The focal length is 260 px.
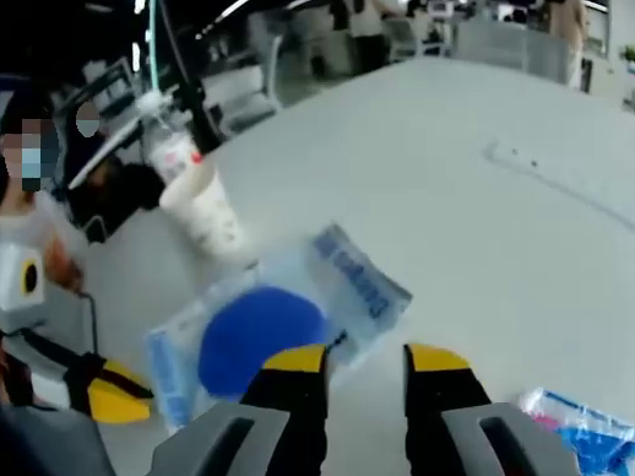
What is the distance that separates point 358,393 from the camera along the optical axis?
14.2cm

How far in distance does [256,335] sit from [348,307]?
0.230 feet

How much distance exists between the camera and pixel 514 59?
52.5cm

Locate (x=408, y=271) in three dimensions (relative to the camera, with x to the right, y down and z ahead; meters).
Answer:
(0.070, 0.026, 0.191)

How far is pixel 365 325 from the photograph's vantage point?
0.161 meters

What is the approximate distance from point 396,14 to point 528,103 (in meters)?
2.853

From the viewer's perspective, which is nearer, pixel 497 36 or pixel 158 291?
pixel 158 291

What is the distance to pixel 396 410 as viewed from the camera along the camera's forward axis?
0.418 ft

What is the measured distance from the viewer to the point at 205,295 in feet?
0.705

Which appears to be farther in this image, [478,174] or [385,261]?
[478,174]

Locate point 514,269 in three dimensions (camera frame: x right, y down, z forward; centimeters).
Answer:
(15.1, 2.6, 15.9)

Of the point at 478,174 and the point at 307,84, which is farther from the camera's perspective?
the point at 307,84

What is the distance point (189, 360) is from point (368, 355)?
0.475 feet

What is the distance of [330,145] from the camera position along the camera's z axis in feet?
1.186

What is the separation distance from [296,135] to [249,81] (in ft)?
5.136

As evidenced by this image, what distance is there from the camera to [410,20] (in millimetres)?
1830

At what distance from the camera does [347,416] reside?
0.438 feet

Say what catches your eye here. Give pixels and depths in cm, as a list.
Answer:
- pack [272,322]: 18.0 cm
- cup [205,217]: 21.6 cm
